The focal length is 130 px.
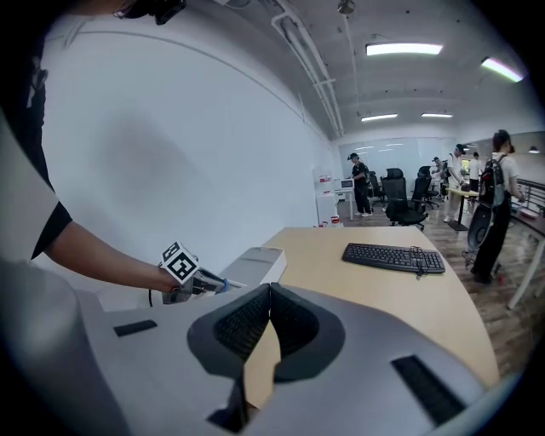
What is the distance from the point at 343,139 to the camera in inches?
158.35

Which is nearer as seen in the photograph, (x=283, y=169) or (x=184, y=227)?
(x=184, y=227)

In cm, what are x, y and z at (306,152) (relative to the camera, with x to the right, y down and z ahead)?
(47.8, -95.6, 171.2)

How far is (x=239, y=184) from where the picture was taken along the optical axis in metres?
0.71

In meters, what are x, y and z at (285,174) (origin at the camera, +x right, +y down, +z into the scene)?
(0.119, -0.412, 1.167)

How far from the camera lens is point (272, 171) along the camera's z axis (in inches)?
39.05

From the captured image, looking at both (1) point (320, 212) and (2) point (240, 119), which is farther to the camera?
(1) point (320, 212)

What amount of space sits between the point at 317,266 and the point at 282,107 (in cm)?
158.7

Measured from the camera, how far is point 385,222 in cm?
223.7

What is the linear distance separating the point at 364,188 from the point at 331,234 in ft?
9.02

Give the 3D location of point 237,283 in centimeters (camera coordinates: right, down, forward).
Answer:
(-12.0, 21.5, 39.7)

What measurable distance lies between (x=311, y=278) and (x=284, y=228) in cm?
63.6

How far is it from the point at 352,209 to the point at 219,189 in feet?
10.05

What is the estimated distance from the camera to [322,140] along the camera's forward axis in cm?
286.4

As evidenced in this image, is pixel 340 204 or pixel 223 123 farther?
pixel 340 204

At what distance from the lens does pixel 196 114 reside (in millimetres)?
457

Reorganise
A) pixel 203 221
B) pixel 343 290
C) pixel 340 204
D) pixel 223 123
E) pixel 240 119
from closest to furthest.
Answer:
pixel 343 290 → pixel 203 221 → pixel 223 123 → pixel 240 119 → pixel 340 204

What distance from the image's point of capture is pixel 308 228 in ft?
3.21

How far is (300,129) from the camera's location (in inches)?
62.15

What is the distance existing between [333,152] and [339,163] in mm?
487

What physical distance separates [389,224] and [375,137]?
345.2cm

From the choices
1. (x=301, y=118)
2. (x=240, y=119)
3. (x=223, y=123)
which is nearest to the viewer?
(x=223, y=123)

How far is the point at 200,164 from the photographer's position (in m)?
0.51
